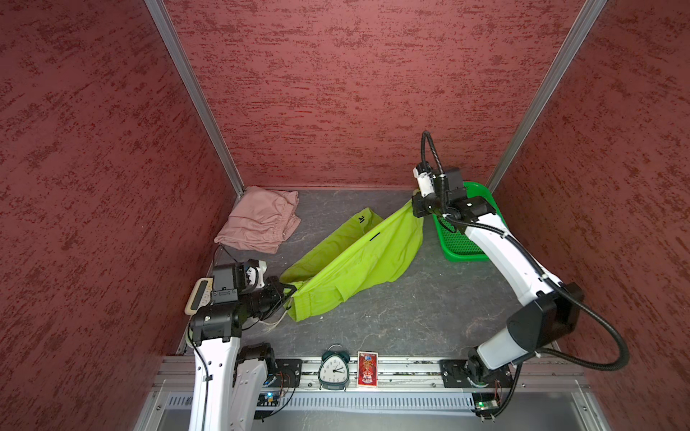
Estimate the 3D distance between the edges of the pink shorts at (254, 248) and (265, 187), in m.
0.28
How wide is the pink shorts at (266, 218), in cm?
30.0
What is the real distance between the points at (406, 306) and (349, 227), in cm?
37.7
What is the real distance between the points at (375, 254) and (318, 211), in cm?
41.9
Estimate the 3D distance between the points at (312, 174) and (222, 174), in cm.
38.5
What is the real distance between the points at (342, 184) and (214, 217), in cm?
57.7
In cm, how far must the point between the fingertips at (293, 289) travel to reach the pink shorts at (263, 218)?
46.2
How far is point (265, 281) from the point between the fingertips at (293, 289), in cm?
10.8
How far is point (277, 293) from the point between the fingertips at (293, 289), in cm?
11.1
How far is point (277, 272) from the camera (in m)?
0.97
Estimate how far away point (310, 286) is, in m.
0.70
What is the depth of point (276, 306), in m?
0.62
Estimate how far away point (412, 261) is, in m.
0.97
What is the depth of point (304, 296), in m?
0.79
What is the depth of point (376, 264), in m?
0.84
